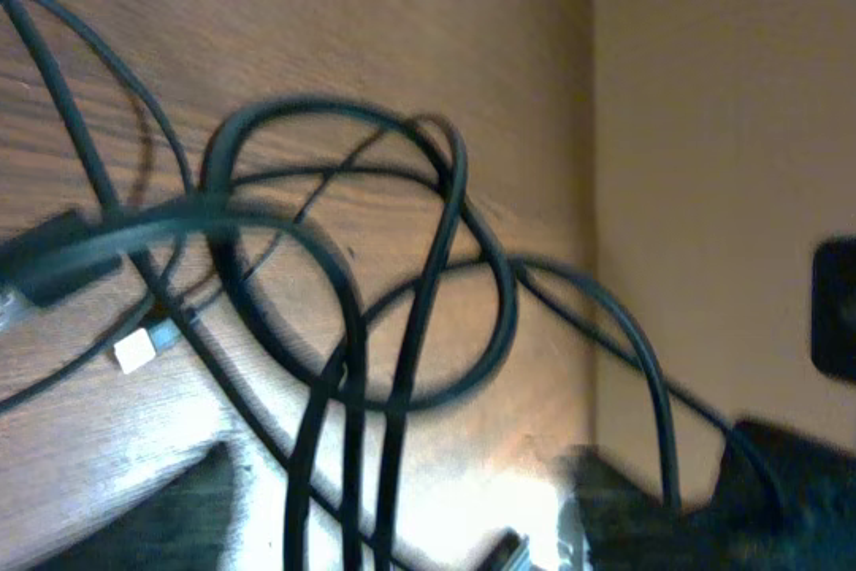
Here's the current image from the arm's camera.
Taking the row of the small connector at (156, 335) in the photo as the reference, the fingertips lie below it.
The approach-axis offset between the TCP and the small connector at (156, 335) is 10.8cm.
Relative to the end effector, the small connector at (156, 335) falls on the left.
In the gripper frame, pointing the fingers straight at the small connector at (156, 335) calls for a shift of 10.6cm to the left and 3.8cm down.
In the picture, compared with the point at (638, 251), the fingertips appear lower.
